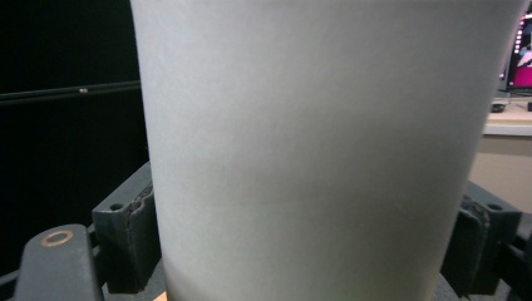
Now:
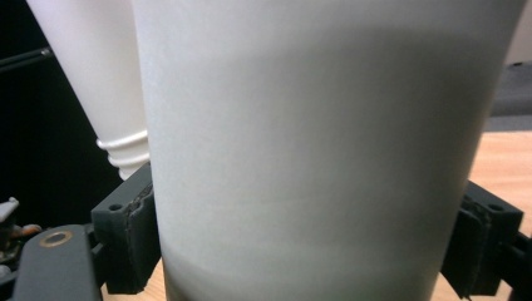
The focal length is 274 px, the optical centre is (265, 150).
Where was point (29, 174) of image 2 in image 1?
[19, 204]
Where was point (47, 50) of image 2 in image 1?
[85, 89]
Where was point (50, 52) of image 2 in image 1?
[87, 91]
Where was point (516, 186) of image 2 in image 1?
out of view
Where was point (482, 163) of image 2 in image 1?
out of view
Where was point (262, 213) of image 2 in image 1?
moved
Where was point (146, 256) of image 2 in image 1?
on the gripper
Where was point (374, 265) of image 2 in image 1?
moved
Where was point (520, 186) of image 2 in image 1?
out of view
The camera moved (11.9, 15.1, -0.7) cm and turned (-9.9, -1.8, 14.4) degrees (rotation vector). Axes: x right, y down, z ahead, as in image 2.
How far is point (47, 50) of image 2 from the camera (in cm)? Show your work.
Match in image 1: (85, 89)
Lens distortion: small
Corrected for the turn = (85, 89) rotated by (9.9, 1.8, -14.4) degrees = (75, 87)
Parallax in y = 87 - 50 = 37 px
Pixels from centre = 87 - 150 = -63 px
Depth = (focal length · move down - pixels from centre · move ahead) / parallax = (274 · 15.1 - (-63) · (-0.7)) / 37 = (4137.4 - 44.1) / 37 = 4093.3 / 37 = 110.6 cm
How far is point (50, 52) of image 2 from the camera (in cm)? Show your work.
Match in image 1: (87, 91)
Lens distortion: small
Corrected for the turn = (87, 91) rotated by (9.9, 1.8, -14.4) degrees = (77, 89)
Parallax in y = 89 - 52 = 37 px
Pixels from centre = 89 - 150 = -61 px
Depth = (focal length · move down - pixels from centre · move ahead) / parallax = (274 · 15.1 - (-61) · (-0.7)) / 37 = (4137.4 - 42.7) / 37 = 4094.7 / 37 = 110.7 cm
